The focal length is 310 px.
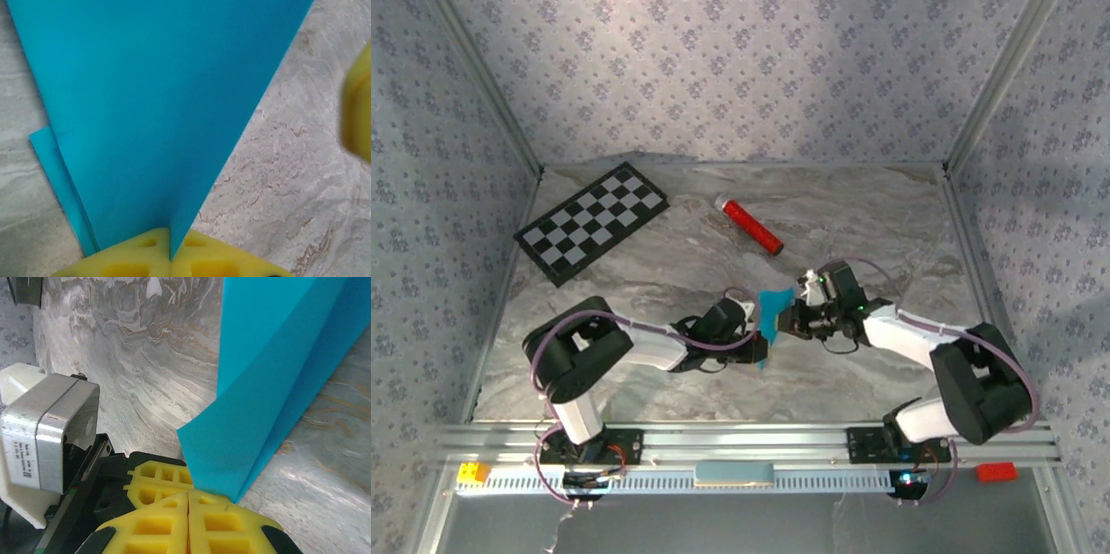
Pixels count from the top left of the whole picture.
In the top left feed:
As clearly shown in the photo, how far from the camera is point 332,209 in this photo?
0.617ft

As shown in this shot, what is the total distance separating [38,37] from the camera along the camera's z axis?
0.066m

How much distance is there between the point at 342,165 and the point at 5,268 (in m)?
0.191

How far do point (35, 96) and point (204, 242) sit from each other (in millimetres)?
56

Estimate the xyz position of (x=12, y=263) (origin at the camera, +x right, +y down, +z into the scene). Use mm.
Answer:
(-39, 29, 68)

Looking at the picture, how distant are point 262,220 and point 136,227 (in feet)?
0.232

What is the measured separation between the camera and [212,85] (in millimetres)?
79

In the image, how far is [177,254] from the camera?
0.073 metres

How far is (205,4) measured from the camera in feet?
0.256

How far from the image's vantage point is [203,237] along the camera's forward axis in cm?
8.4

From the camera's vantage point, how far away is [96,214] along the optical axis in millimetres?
79

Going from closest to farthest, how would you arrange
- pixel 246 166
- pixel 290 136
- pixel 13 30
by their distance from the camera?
1. pixel 13 30
2. pixel 246 166
3. pixel 290 136

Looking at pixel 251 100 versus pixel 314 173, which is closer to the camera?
pixel 251 100

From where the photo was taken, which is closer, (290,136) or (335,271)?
(290,136)

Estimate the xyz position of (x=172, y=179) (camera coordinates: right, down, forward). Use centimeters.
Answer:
(-0.3, 1.1, 8.3)

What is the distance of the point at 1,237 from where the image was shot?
6.6 centimetres

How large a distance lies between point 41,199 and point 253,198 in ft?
0.286
